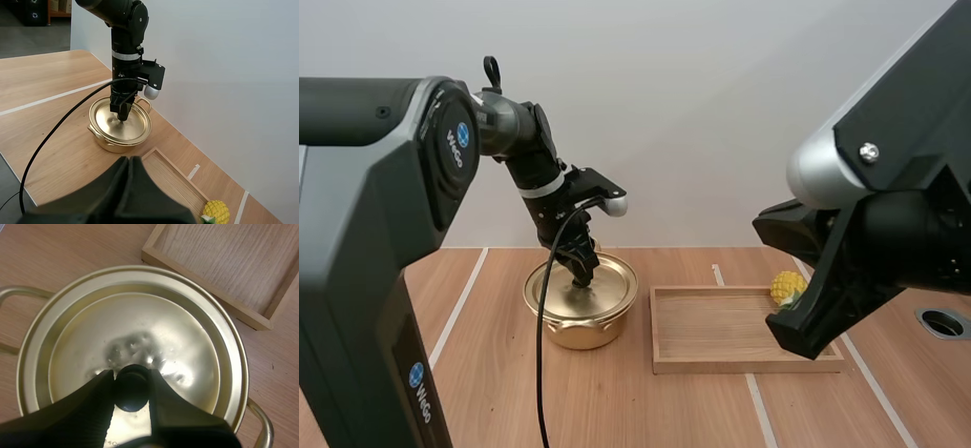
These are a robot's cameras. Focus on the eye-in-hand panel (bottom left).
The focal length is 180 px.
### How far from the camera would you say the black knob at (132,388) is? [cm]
11.6cm.

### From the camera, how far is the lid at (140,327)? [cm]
14.1cm.

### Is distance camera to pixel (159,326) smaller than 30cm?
Yes.

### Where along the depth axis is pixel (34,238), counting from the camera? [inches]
7.8in.

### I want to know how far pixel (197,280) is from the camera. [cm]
18.6cm.

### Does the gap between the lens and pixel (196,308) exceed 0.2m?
No.

